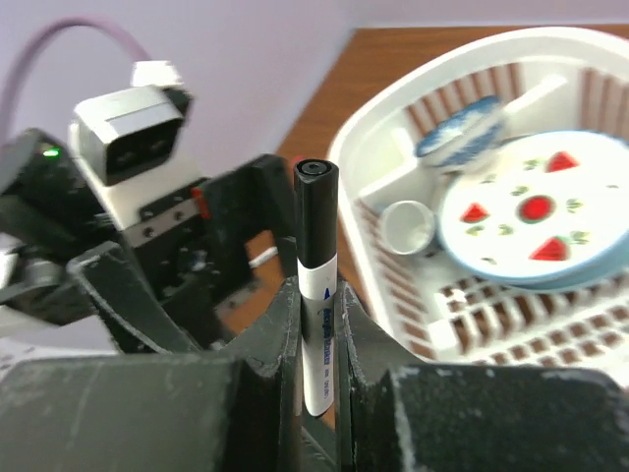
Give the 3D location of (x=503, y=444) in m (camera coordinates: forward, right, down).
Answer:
(0.030, 0.014, 0.016)

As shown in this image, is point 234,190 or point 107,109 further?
point 234,190

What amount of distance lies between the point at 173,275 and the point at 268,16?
725mm

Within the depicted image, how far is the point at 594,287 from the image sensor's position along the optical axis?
1.298 feet

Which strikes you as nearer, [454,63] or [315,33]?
[454,63]

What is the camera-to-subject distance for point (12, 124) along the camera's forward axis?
56.7 cm

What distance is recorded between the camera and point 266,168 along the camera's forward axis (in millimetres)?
242

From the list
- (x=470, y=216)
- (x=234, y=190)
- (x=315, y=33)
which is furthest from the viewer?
(x=315, y=33)

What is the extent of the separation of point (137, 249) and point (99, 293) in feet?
0.13

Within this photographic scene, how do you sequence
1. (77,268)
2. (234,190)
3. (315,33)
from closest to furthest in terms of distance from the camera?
(77,268) < (234,190) < (315,33)

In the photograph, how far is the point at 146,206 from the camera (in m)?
0.21

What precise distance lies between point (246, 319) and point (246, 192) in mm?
488

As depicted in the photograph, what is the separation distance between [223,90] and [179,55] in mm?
104

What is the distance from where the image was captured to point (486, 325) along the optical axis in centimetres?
46.8

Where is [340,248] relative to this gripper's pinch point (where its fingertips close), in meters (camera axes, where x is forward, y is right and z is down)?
(0.497, 0.032, -0.007)

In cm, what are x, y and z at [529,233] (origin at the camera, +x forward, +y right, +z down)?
(40.9, 22.1, -0.9)

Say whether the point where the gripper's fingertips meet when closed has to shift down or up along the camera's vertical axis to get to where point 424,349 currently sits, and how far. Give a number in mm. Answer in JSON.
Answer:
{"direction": "down", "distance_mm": 97}

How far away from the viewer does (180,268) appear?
0.23m

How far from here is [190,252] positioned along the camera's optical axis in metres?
0.23

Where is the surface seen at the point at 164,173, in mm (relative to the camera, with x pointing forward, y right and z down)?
(220, -90, -39)

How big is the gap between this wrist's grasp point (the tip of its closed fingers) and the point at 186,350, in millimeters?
85

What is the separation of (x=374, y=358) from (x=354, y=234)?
0.36 m

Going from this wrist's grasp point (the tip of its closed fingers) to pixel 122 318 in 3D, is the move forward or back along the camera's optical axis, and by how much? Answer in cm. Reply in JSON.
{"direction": "forward", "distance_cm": 3.0}

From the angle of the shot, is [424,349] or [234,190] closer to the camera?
[234,190]

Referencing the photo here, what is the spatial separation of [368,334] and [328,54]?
3.033 ft

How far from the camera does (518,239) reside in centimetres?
41.2

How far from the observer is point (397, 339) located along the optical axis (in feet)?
1.20
